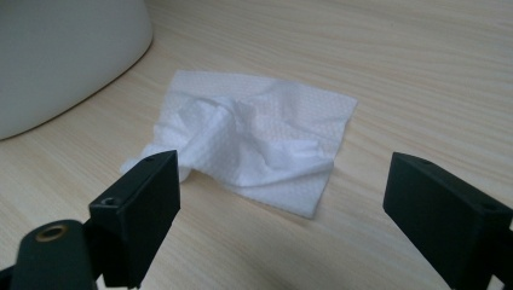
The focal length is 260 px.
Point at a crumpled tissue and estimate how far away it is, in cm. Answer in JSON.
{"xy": [254, 139], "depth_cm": 16.5}
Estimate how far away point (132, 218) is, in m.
0.064
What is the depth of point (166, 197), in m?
0.082
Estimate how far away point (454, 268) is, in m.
0.066
